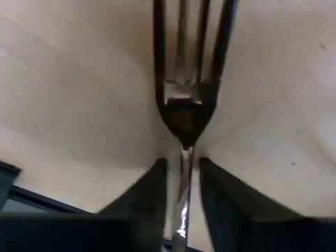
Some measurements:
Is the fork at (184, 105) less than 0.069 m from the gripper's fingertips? Yes
